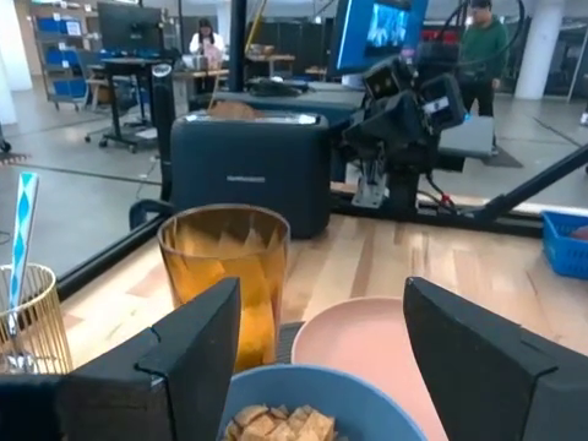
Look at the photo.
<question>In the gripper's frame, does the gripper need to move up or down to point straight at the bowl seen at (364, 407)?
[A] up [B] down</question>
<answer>[B] down</answer>
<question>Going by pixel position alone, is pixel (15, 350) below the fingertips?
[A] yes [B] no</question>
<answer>[A] yes</answer>
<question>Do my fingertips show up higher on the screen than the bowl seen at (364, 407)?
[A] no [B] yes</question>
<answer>[B] yes</answer>
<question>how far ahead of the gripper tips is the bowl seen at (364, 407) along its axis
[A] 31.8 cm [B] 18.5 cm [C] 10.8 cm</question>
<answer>[C] 10.8 cm</answer>
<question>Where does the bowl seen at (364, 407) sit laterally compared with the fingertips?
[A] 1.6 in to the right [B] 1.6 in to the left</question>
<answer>[A] 1.6 in to the right</answer>
